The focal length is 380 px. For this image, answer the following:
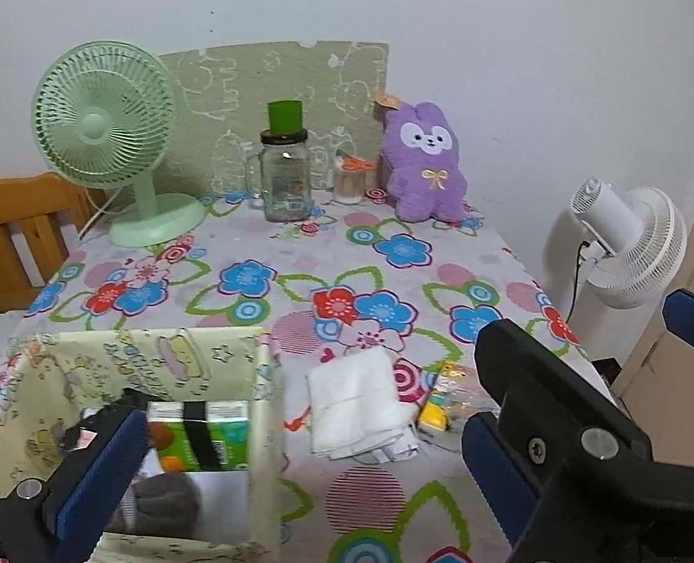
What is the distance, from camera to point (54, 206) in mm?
594

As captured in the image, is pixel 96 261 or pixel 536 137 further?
pixel 536 137

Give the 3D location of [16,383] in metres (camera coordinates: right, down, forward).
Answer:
(-0.234, 0.071, 0.186)

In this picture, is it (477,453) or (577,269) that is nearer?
(477,453)

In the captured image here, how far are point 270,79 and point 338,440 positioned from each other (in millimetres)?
583

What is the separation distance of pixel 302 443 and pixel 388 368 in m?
0.09

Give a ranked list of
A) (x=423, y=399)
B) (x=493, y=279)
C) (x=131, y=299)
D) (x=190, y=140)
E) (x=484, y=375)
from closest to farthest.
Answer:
(x=484, y=375), (x=423, y=399), (x=131, y=299), (x=493, y=279), (x=190, y=140)

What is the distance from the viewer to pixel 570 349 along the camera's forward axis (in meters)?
0.38

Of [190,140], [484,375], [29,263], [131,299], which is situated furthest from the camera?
[29,263]

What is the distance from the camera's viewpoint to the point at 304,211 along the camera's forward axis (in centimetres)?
58.5

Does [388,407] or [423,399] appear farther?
[423,399]

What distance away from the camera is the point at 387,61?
590 millimetres

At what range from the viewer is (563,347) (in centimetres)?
38.0

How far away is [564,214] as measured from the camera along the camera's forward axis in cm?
81.4

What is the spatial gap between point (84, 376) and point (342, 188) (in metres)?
0.51

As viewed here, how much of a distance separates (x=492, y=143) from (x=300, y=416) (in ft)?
2.15

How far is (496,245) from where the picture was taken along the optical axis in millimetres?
563

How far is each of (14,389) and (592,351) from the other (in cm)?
151.2

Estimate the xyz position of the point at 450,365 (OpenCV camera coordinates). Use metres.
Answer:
(0.094, 0.074, 0.326)

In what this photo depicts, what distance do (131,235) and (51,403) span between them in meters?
0.37

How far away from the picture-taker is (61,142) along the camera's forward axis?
1.221 feet

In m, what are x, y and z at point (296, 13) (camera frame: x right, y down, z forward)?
(-0.070, -0.456, 0.521)

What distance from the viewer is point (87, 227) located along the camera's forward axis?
605mm
